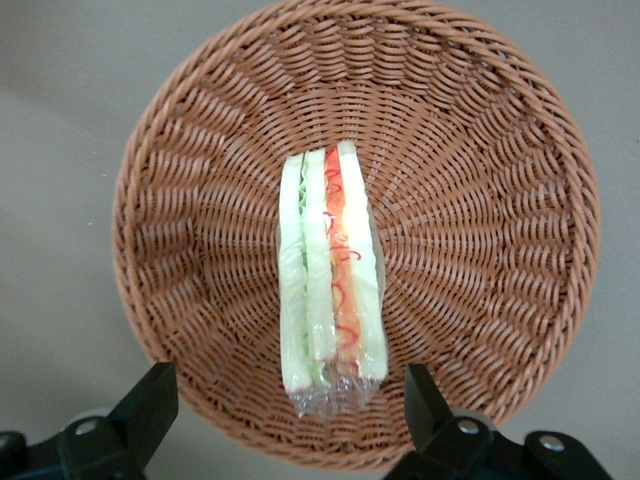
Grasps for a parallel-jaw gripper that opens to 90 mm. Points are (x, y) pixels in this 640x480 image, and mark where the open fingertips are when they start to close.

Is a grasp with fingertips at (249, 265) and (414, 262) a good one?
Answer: Yes

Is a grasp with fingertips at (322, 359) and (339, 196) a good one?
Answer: No

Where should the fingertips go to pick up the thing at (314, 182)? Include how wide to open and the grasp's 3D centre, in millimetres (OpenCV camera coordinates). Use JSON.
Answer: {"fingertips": [[250, 297], [413, 263]], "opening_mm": 84, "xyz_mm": [4, 18, 195]}

